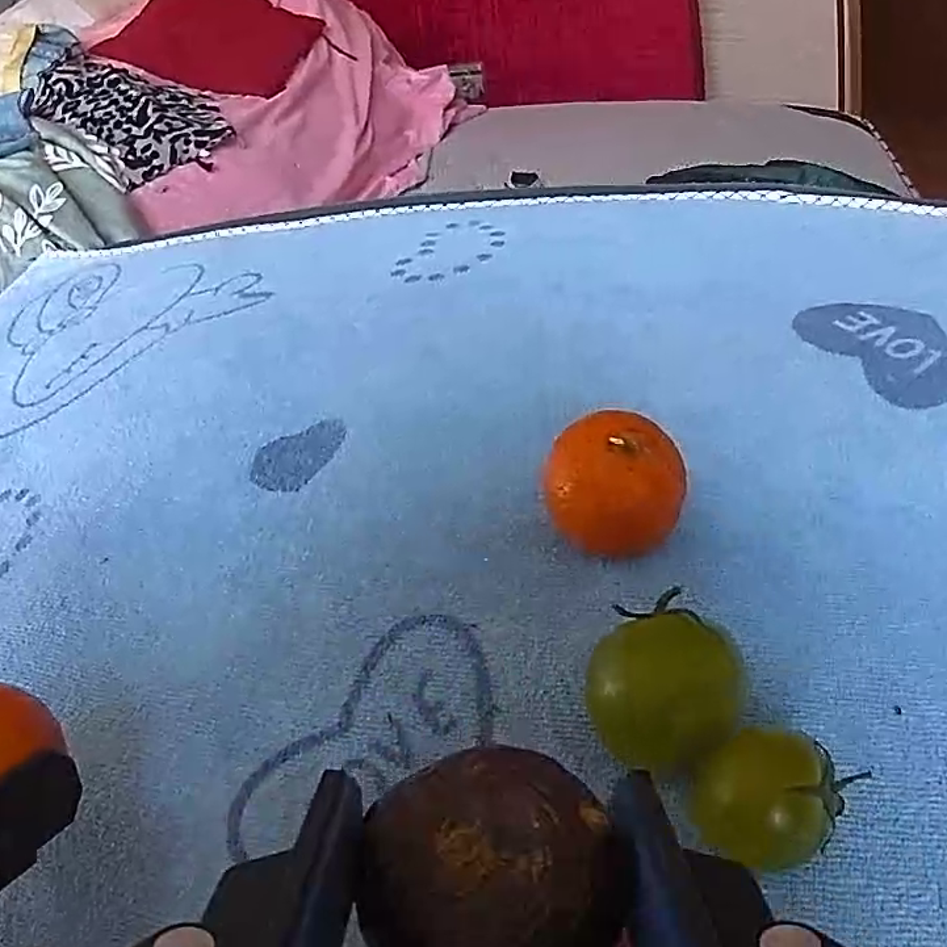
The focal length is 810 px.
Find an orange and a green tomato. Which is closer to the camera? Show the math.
Orange: pixel (616, 469), depth ≈ 20.3 cm
Green tomato: pixel (667, 677), depth ≈ 16.2 cm
Depths: 16.2 < 20.3
Answer: green tomato
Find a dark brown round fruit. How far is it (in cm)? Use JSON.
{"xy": [499, 879], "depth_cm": 9.9}
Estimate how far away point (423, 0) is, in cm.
238.5
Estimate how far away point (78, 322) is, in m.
0.389
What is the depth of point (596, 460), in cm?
20.5
